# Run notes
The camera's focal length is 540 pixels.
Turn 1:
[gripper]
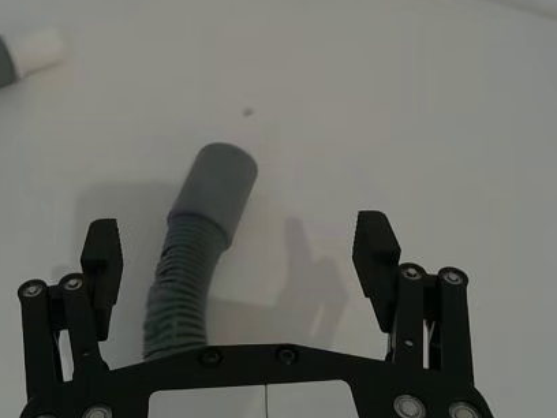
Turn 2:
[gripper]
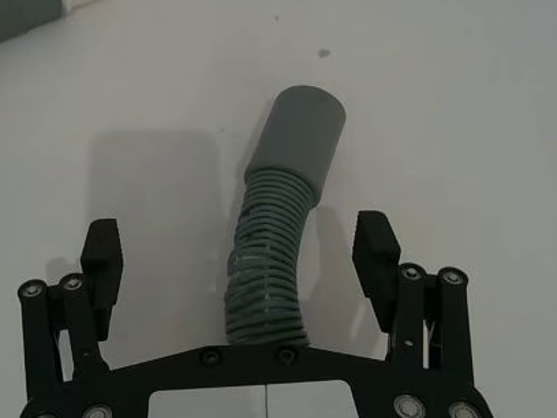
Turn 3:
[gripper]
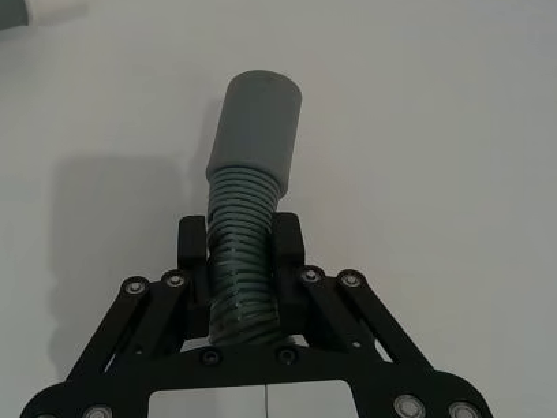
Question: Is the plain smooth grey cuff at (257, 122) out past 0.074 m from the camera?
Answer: yes

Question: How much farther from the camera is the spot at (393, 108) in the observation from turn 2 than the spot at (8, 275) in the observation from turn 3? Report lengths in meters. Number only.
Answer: 0.052

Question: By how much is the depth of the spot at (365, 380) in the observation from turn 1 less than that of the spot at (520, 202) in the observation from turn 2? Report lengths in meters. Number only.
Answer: 0.090

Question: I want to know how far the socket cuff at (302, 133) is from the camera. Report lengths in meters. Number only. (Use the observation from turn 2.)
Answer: 0.172

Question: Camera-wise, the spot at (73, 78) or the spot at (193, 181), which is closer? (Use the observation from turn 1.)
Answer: spot at (193, 181)

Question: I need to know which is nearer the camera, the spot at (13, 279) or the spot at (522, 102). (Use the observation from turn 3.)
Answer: spot at (13, 279)

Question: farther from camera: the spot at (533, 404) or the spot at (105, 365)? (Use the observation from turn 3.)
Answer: spot at (533, 404)

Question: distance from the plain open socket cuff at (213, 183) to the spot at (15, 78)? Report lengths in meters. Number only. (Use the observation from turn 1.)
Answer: 0.115

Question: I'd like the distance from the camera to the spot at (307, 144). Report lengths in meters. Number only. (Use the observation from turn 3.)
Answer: 0.205

